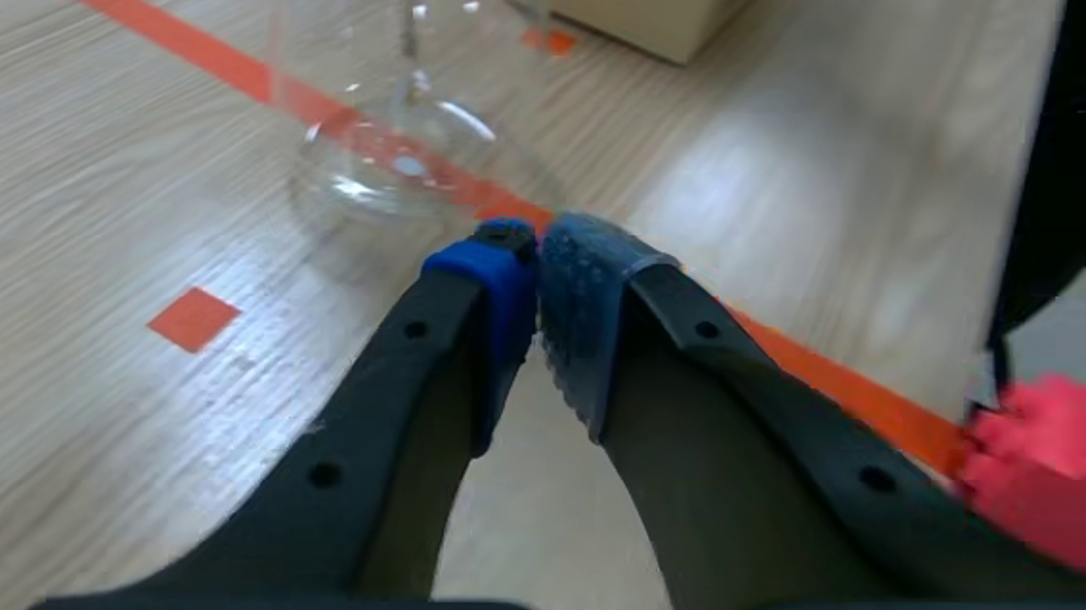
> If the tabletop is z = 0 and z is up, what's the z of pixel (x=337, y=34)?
7.2 centimetres.
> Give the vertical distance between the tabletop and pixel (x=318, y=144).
3.2 centimetres.
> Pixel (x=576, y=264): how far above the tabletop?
10.7 centimetres.
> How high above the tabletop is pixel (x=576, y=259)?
10.8 centimetres.
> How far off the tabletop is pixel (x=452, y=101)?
5.3 centimetres.
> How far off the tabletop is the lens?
19.2 centimetres.
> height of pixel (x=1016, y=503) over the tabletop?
1.6 centimetres.
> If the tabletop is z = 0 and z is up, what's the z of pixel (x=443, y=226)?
0.0 centimetres.
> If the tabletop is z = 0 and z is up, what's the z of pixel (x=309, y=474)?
12.4 centimetres.
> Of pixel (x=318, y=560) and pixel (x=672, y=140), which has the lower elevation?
Pixel (x=672, y=140).
